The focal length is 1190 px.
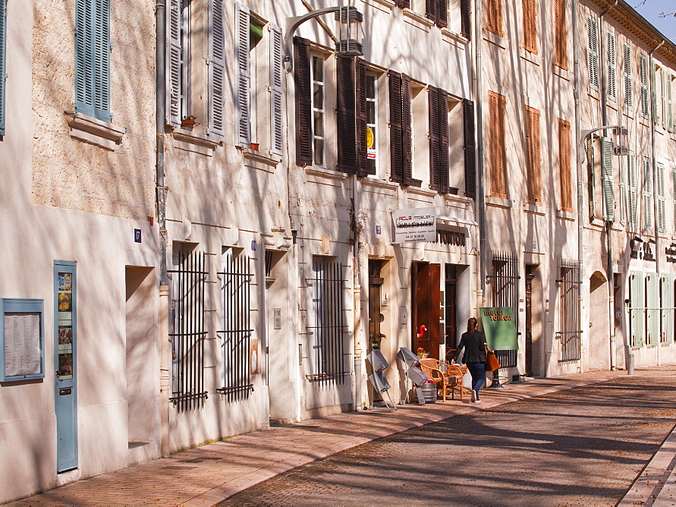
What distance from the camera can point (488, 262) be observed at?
24593mm

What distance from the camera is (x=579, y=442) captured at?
14.3 meters

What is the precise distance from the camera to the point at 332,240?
1820 centimetres

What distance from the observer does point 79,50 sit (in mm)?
11477

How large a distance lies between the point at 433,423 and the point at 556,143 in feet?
45.4

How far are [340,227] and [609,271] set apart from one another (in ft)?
52.6

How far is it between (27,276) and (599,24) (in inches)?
1007

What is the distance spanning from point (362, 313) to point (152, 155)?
22.3 feet

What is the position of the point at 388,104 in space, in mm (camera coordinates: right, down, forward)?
(853, -2538, 20218)

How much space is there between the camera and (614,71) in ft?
113

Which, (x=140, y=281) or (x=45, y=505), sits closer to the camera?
(x=45, y=505)

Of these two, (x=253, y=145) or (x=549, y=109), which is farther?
(x=549, y=109)

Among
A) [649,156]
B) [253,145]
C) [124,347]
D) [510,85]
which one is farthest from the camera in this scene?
[649,156]

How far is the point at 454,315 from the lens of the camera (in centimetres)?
2361

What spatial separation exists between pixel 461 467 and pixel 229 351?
4160 mm

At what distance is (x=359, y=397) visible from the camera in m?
18.8

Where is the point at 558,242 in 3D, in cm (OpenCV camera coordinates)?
(543, -27, 2922)

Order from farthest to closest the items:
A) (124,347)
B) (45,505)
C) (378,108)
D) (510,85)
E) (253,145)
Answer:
(510,85) > (378,108) > (253,145) > (124,347) > (45,505)

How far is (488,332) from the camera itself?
2375cm

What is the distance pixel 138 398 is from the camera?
1294cm

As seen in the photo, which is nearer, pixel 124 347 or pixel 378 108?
pixel 124 347

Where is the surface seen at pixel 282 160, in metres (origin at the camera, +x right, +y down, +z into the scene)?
(-0.78, -1.31, 16.70)

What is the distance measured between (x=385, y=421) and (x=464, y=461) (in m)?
4.51
